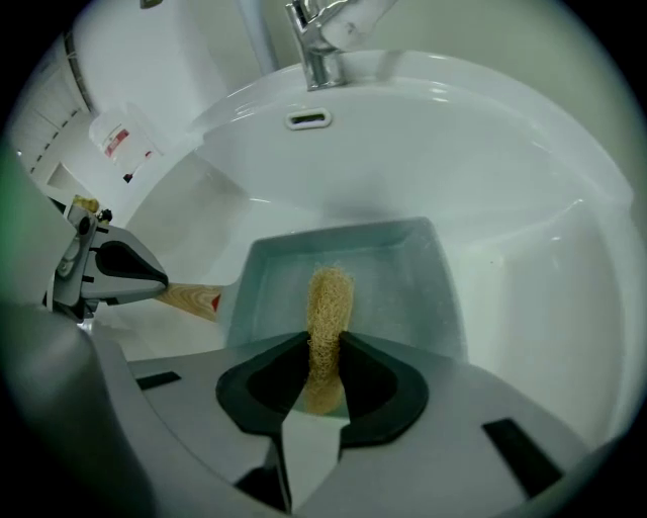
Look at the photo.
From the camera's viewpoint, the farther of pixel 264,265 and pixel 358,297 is pixel 264,265.
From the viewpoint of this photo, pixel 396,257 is 15.2 centimeters away.
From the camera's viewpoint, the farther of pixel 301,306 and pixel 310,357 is pixel 301,306.
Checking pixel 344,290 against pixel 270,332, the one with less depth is pixel 344,290.
